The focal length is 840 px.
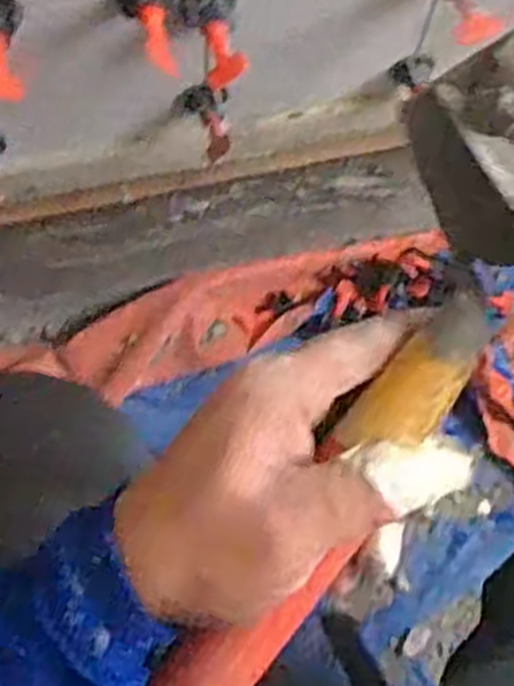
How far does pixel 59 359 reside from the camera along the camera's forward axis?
2.894 feet

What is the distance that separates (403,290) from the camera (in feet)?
3.028

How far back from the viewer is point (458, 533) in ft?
2.947

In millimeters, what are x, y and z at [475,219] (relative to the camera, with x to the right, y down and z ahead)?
(85, -49, 329)

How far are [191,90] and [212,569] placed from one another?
33.5 cm

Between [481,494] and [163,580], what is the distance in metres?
0.663

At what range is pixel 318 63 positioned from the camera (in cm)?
54.0

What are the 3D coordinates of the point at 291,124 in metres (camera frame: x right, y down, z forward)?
(0.025, -0.157, 0.588)

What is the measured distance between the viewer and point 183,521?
0.982 feet

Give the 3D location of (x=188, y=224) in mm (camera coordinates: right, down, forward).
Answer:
(-65, -115, 798)

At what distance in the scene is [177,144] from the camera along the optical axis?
578 millimetres

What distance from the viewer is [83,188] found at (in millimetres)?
608

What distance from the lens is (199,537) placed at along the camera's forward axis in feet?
0.982

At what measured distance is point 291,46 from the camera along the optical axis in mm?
514
